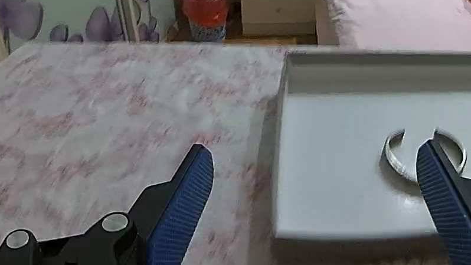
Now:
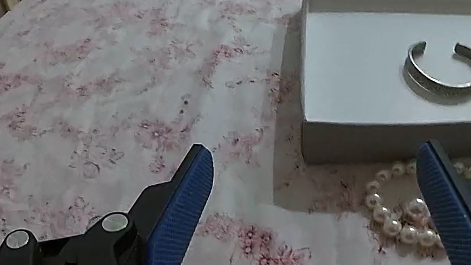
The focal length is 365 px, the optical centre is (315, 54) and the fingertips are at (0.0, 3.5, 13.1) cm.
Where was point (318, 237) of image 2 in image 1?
out of view
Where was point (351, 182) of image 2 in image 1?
out of view
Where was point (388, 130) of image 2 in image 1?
[357, 241]
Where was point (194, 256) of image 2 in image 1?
out of view
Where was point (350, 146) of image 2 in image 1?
[320, 253]
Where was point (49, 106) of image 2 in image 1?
[32, 185]
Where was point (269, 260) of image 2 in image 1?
out of view
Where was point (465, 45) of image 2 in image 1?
[444, 132]
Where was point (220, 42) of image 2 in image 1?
[198, 127]
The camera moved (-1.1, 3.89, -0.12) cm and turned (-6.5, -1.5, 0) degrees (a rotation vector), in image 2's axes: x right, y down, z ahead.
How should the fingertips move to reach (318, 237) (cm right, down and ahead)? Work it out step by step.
In image 1: out of view, so can't triangulate
Depth by eye ≈ 16.4 cm
Right of the camera ≈ 0.2 cm
Down from the camera ≈ 9.0 cm
From the fingertips = (right, down, depth) − fingertips = (0.2, 9.0, 16.4) − (0.0, 3.5, 13.1) = (0.2, 5.5, 3.3) cm
If I closed now, would that point be between the fingertips? no
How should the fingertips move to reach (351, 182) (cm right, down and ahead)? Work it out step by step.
In image 1: out of view, so can't triangulate
Depth by eye ≈ 19.3 cm
Right of the camera ≈ 2.0 cm
Down from the camera ≈ 7.1 cm
From the fingertips = (right, down, depth) − fingertips = (2.0, 7.1, 19.3) − (0.0, 3.5, 13.1) = (2.0, 3.6, 6.2) cm
If I closed now, would that point be between the fingertips? no
